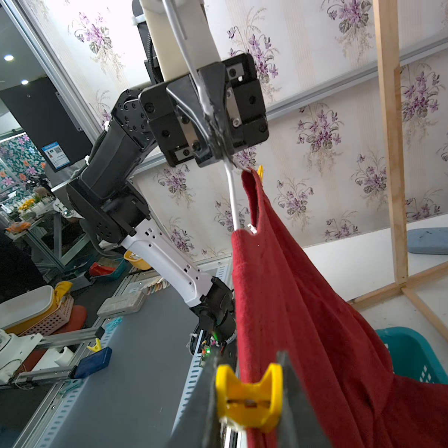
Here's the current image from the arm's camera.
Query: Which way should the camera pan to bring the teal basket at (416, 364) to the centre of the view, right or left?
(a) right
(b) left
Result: (a)
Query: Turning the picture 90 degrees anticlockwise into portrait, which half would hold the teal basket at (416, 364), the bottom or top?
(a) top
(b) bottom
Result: (a)
